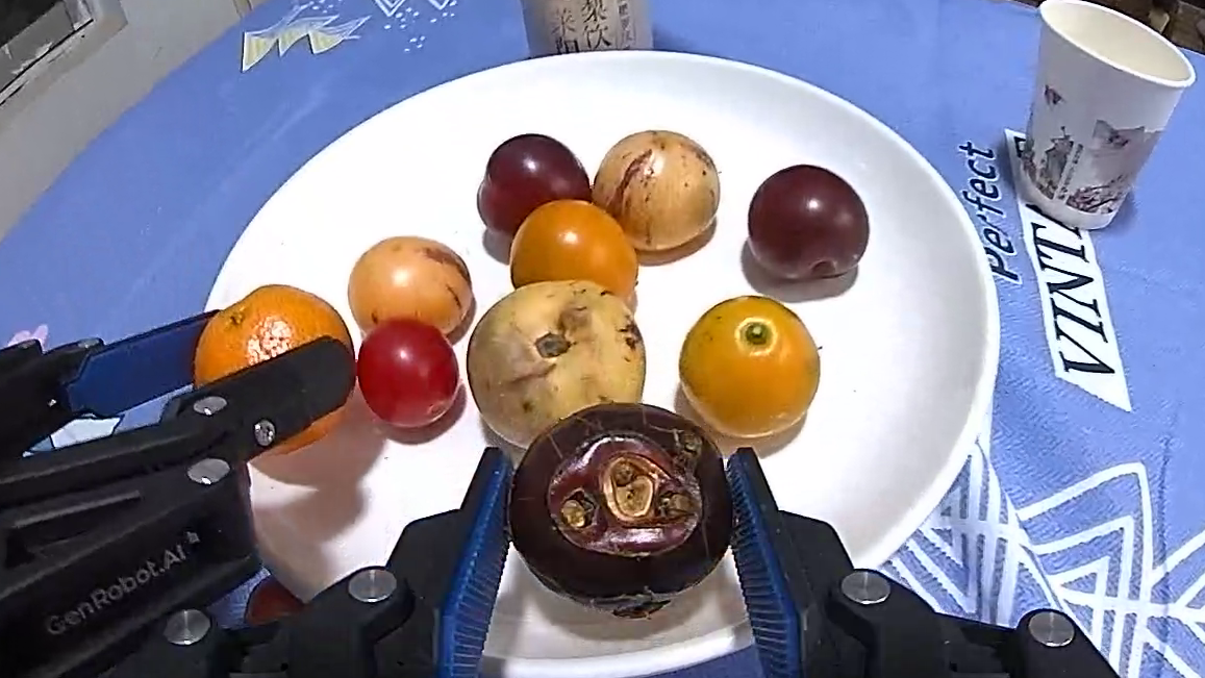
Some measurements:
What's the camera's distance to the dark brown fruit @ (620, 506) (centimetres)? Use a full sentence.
The dark brown fruit @ (620, 506) appears at a camera distance of 10.7 cm.
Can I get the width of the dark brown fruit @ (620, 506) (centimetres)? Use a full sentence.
The real width of the dark brown fruit @ (620, 506) is roughly 4.0 cm.
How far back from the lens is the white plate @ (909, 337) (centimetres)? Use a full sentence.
The white plate @ (909, 337) sits 18.1 cm from the camera.
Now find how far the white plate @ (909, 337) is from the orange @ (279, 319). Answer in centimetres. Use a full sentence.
The distance separating the orange @ (279, 319) and the white plate @ (909, 337) is roughly 18.0 cm.
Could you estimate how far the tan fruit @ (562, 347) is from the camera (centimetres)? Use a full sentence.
The camera sees the tan fruit @ (562, 347) at a depth of 15.5 cm.
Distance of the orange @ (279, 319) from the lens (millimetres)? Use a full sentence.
In this image, the depth of the orange @ (279, 319) is roughly 154 mm.
